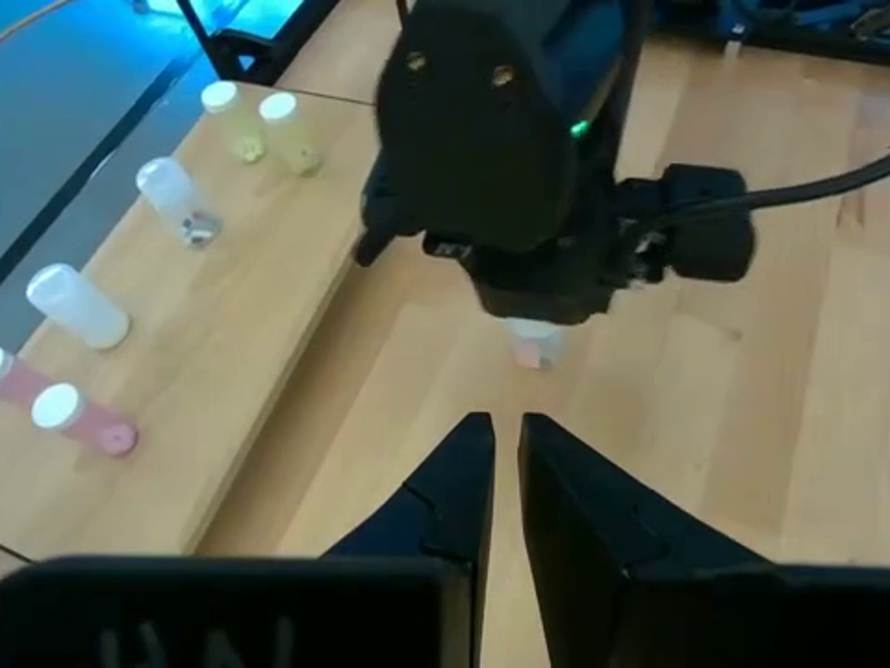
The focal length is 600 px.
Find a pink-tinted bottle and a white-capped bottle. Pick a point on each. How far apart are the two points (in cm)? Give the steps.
Pink-tinted bottle: at (65, 414), depth ≈ 32.8 cm
White-capped bottle: at (221, 101), depth ≈ 44.1 cm
Gap in the image plane ≈ 22.2 cm
Depth gap = 44.1 - 32.8 = 11.3 cm
Distance = sqrt(gap in the image plane^2 + depth gap^2) = sqrt(22.2^2 + 11.3^2) = 24.9 cm
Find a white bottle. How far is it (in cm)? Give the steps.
Location: (69, 299)
Edge pixels: (38, 273), (118, 342)
Apparent span = sqrt((118 - 38)^2 + (342 - 273)^2) = 106 px
Actual span ≈ 6.6 cm
Distance = focal length * actual span / apparent span = 600 * 6.6 / 106 = 37.4 cm
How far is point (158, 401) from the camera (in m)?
0.395
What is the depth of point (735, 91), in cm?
52.7
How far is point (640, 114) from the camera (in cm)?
52.8
